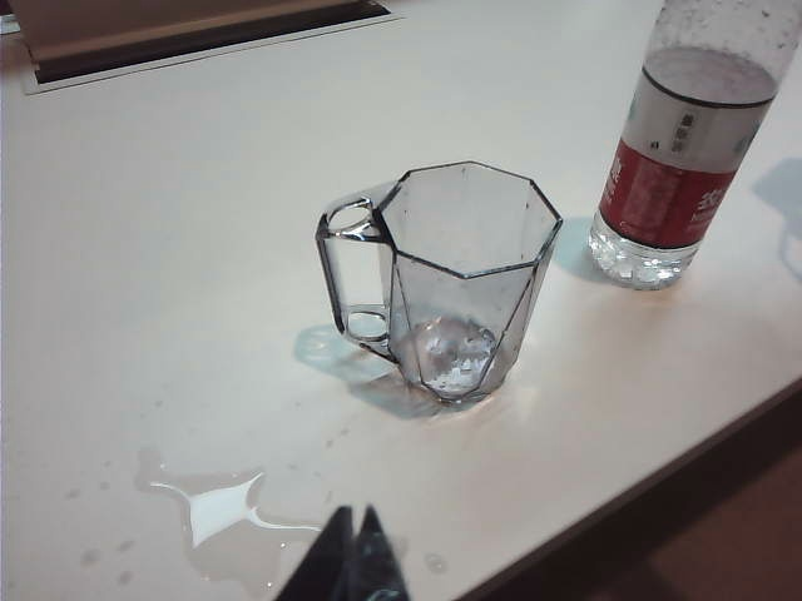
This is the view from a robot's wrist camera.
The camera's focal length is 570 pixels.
The displacement from the fingertips to the bottle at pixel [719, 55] in the end-effector frame is 15.0 cm right, 5.1 cm up and 22.4 cm forward.
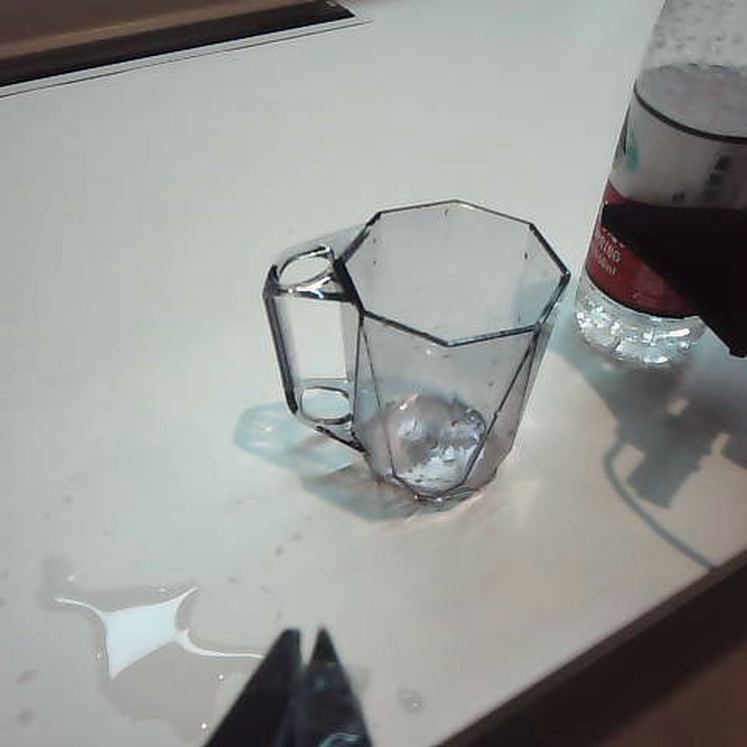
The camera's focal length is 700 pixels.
The displacement from the fingertips to the bottle in the end-effector frame is 13.6 cm right, 5.1 cm up and 21.4 cm forward.
